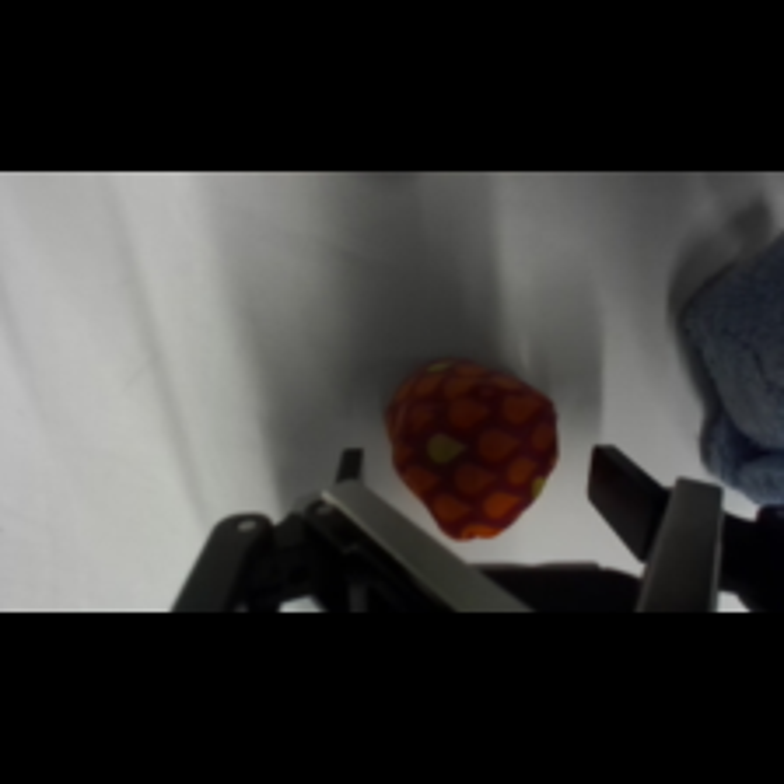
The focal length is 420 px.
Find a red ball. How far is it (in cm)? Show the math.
Pixel: (474, 449)
Opposite edges: (408, 378), (529, 500)
Span in pixels = √((529 - 408)² + (500 - 378)²) = 172 px
Real span ≈ 6.8 cm
Depth = focal length × real span / span in pixels = 420 × 6.8 / 172 = 16.6 cm
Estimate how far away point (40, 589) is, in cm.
21.1
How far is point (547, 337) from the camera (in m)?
0.190
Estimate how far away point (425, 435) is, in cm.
16.0
